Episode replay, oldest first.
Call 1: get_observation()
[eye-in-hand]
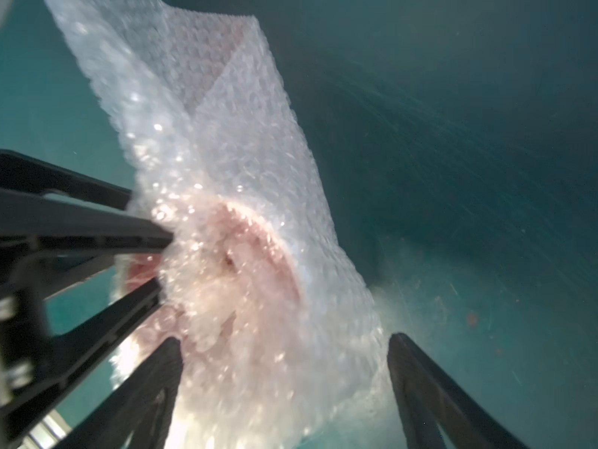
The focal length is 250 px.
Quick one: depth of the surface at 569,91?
roughly 13.5 cm
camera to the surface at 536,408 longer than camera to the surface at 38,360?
yep
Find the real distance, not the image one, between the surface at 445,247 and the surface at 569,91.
roughly 9.0 cm
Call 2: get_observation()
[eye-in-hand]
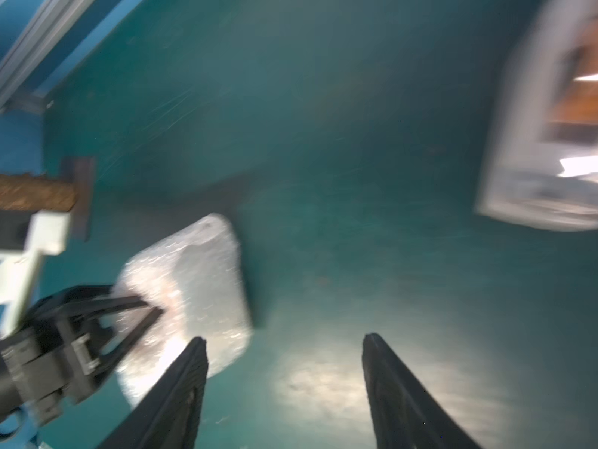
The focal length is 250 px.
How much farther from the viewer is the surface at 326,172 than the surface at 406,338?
roughly 3.3 cm
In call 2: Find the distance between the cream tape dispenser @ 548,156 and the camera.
roughly 14.8 cm
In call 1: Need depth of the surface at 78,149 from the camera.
roughly 21.4 cm
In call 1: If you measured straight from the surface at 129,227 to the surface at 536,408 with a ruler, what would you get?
roughly 22.1 cm
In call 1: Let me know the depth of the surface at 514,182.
roughly 14.3 cm
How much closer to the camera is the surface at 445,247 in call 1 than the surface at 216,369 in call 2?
5.9 cm
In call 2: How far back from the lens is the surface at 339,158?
roughly 23.2 cm
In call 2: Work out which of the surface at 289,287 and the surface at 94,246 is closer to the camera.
the surface at 289,287
